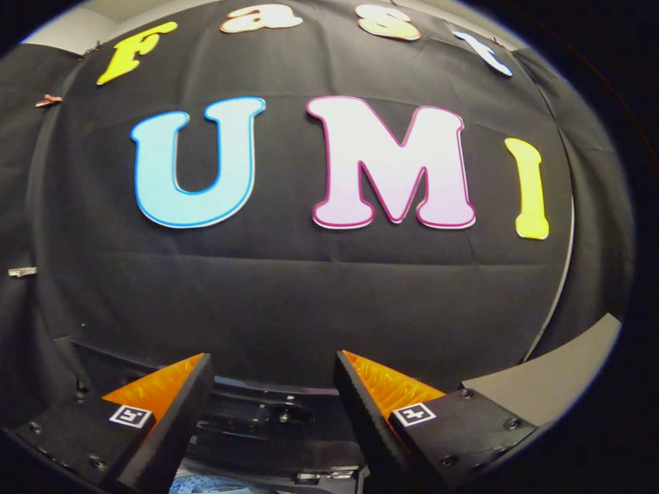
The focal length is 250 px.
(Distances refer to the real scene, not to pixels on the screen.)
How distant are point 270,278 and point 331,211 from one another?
0.629 feet

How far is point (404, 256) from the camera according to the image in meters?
0.489

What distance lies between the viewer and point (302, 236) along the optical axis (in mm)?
474

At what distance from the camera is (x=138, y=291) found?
18.03 inches

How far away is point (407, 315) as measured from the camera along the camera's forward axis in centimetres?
50.2

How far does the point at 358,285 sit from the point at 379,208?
0.583 ft

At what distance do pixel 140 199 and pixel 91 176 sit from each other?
8.90 inches

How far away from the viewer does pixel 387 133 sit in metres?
0.462

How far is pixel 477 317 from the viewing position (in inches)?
20.44

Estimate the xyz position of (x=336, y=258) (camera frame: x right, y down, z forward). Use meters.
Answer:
(0.014, 0.025, 0.481)

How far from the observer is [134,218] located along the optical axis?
1.450 feet

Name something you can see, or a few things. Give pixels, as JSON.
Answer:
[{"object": "washing machine", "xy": [255, 415]}, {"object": "pale wall strip", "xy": [148, 0]}]

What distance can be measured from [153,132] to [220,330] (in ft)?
1.849

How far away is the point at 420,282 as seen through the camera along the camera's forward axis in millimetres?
497

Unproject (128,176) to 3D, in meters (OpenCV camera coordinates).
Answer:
(-0.464, -0.202, 0.429)
